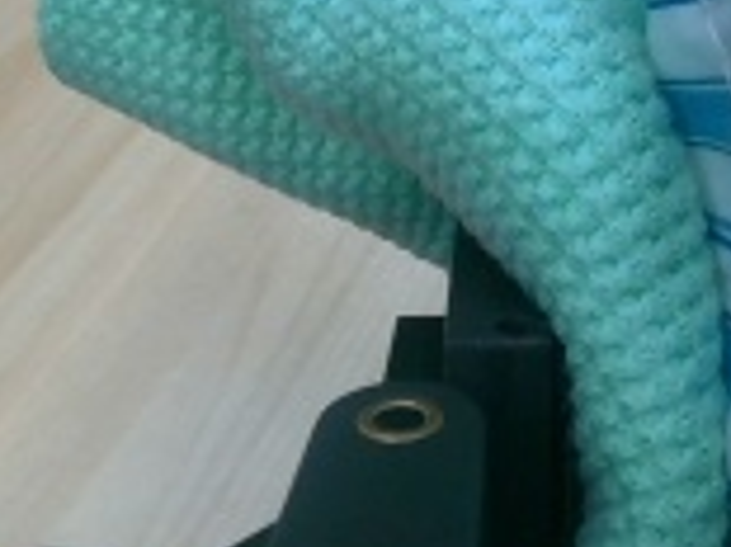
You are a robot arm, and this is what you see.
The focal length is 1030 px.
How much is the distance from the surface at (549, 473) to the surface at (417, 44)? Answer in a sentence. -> A string stretched from the surface at (549, 473) to the surface at (417, 44) would measure 4 cm.
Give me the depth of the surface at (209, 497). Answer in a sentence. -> The surface at (209, 497) is at a depth of 25 cm.
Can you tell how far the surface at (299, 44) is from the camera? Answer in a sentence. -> The range from the camera to the surface at (299, 44) is 9 cm.
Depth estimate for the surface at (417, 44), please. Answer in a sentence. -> From the viewpoint of this photo, the surface at (417, 44) is 9 cm away.
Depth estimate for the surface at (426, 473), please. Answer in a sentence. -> In this image, the depth of the surface at (426, 473) is roughly 7 cm.
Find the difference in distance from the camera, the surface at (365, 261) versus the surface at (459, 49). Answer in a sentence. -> The distance from the camera to the surface at (365, 261) minus the distance to the surface at (459, 49) comes out to 18 cm.
